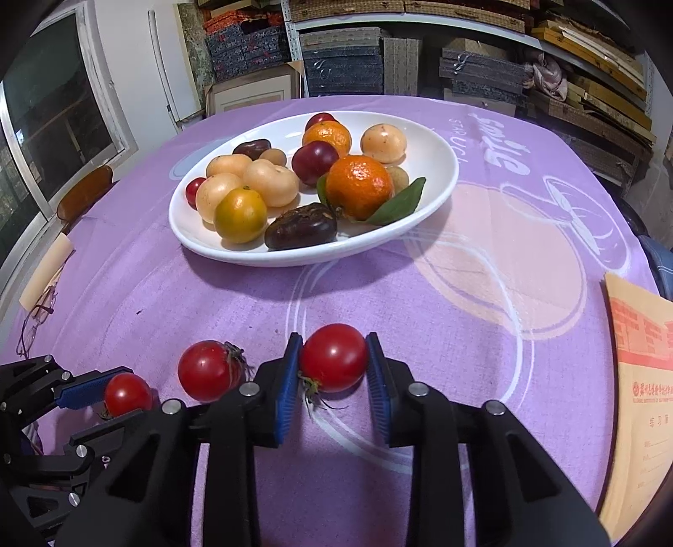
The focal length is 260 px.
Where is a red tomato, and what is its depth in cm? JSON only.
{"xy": [332, 357], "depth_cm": 10.3}
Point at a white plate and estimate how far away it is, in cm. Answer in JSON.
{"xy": [431, 158], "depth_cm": 20.4}
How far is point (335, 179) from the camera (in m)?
0.15
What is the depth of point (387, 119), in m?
0.25
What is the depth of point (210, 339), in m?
0.15
